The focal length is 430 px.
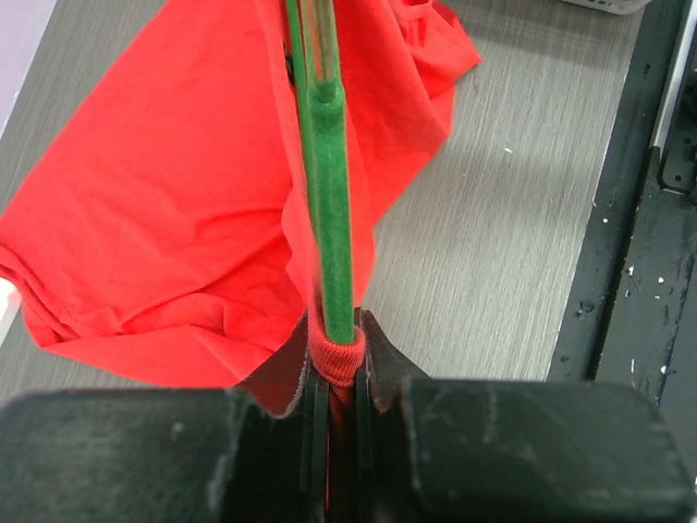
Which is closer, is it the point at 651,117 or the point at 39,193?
the point at 651,117

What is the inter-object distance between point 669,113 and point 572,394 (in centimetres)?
54.1

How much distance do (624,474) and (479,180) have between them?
17.87 inches

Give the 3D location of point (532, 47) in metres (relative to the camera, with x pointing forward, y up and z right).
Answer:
(0.468, 0.239, 0.202)

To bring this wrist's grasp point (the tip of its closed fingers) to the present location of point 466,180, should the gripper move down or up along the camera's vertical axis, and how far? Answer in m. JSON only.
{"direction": "up", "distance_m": 0.108}

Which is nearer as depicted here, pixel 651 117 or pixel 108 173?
pixel 651 117

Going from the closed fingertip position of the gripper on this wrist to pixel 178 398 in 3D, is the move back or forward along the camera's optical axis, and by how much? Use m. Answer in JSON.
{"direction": "back", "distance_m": 0.116}

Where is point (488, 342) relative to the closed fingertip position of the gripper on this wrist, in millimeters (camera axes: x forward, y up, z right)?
(283, -62, 144)

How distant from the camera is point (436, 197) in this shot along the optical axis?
459 mm

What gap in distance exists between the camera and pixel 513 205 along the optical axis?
448 mm

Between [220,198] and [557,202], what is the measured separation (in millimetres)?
363

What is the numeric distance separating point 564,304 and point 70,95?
2.072ft

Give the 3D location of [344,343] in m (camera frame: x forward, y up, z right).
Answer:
(0.095, -0.018, -0.001)

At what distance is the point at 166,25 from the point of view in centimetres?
52.3

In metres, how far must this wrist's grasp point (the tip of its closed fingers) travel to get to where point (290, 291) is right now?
0.311

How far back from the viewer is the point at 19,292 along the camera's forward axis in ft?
1.610

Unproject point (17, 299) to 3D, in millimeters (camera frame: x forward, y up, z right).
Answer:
(493, -41, -387)

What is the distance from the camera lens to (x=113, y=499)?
0.029m

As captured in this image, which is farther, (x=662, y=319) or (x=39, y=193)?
(x=39, y=193)

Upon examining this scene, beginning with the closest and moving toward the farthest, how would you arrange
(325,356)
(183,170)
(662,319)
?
(325,356) → (662,319) → (183,170)

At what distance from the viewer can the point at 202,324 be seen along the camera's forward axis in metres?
0.457

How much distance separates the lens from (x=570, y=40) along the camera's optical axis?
1.523 ft

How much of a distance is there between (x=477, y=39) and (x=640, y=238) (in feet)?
0.904

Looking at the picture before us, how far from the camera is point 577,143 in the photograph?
449 millimetres

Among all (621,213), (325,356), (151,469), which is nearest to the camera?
(151,469)

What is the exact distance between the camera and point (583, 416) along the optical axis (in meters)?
0.033

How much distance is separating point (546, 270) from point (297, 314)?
0.851 feet
